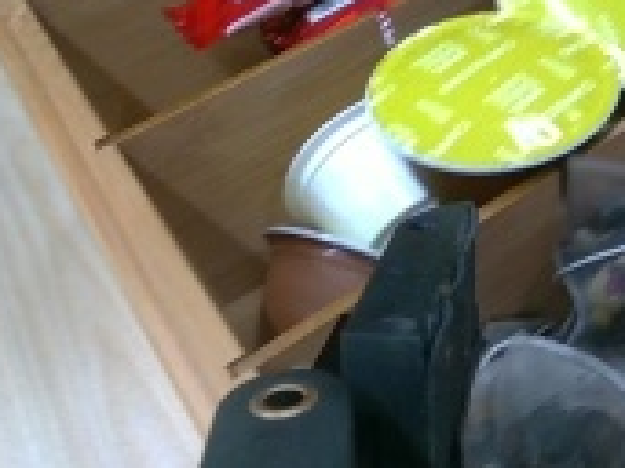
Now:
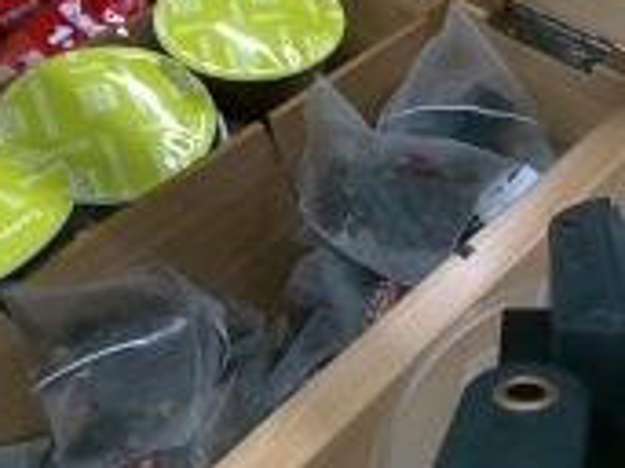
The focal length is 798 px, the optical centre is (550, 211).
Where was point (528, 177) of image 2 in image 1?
out of view
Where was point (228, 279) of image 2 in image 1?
out of view
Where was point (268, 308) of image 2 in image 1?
out of view
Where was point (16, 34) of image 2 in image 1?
out of view
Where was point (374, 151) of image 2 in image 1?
out of view
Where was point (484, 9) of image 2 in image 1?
out of view
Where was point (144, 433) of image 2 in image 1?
out of view
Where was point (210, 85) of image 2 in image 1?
out of view
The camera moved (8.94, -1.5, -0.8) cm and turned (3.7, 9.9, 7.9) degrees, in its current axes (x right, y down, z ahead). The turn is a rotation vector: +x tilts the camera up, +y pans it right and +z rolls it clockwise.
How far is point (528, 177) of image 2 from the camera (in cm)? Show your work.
In image 1: out of view, so can't triangulate
Estimated depth ~ 21.0 cm
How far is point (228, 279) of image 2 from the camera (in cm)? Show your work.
In image 1: out of view, so can't triangulate
Estimated depth ~ 21.1 cm
